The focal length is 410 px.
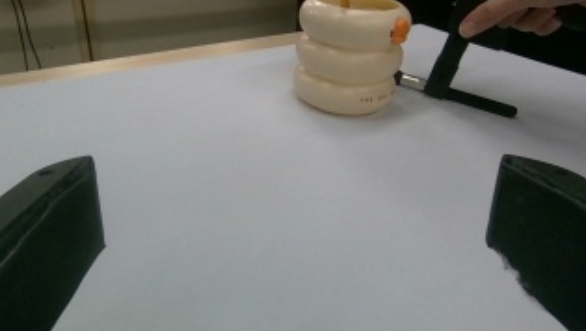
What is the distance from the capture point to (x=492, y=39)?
0.403 meters

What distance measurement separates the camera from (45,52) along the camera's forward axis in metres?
1.320

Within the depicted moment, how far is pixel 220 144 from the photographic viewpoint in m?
0.328

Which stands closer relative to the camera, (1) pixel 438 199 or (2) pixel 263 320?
(2) pixel 263 320

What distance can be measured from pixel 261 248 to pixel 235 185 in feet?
0.202

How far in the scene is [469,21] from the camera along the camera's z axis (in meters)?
0.376

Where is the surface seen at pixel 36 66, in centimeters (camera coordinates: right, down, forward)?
(-90.2, -34.9, 131.5)

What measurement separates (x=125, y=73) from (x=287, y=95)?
18.1cm

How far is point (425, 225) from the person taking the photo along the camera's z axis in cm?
27.4

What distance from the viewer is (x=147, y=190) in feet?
0.883

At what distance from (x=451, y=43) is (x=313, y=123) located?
15.9cm

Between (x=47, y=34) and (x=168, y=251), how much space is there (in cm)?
141.4

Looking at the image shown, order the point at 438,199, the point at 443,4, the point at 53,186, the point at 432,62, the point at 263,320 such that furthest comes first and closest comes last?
the point at 443,4
the point at 432,62
the point at 438,199
the point at 263,320
the point at 53,186

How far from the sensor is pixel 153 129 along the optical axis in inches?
13.26

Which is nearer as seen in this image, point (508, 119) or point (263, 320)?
point (263, 320)

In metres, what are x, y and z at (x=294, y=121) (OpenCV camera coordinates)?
(0.001, -0.041, 0.374)

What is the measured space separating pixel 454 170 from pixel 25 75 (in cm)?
47.0

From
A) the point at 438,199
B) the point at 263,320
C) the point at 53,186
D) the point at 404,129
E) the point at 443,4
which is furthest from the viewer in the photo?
the point at 443,4

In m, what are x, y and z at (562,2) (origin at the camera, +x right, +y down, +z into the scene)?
(0.225, -0.137, 0.353)

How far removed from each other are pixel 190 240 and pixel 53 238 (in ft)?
0.563

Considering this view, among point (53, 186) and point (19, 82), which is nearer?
point (53, 186)

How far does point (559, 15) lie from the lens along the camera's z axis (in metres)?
0.383

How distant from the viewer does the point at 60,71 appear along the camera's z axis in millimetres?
463
